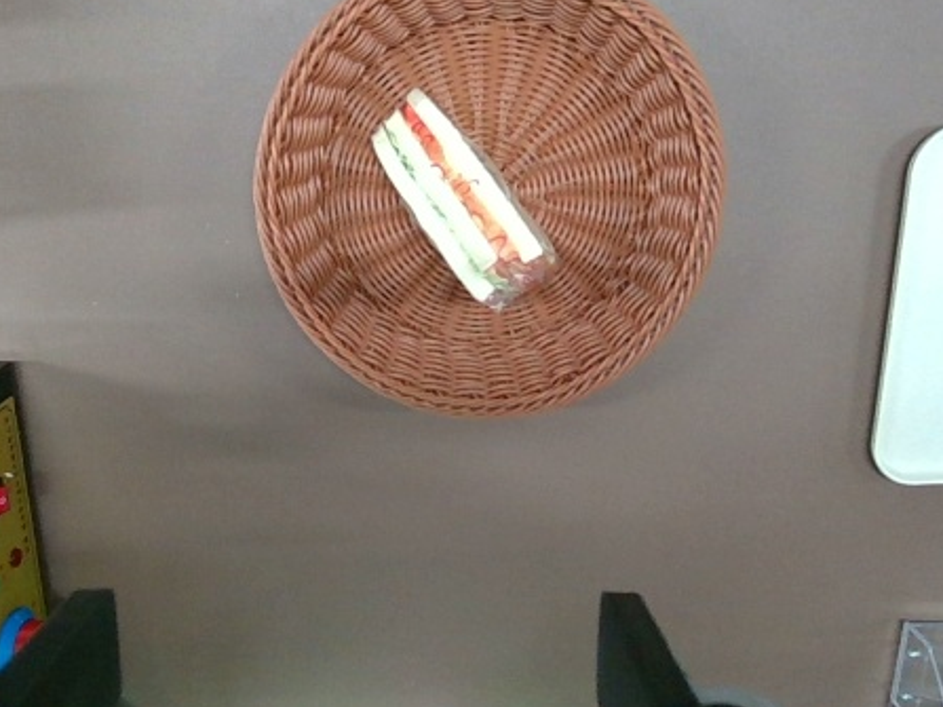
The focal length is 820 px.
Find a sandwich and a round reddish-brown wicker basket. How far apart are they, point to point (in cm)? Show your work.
Sandwich: at (463, 199), depth ≈ 47.1 cm
Round reddish-brown wicker basket: at (631, 79), depth ≈ 51.6 cm
Offset across the image ≈ 13.8 cm
Depth offset = 51.6 − 47.1 = 4.5 cm
Distance = √(offset across the image² + depth offset²) = √(13.8² + 4.5²) = 14.5 cm
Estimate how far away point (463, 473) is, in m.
0.63
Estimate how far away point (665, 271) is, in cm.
53.4
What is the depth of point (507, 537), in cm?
64.4
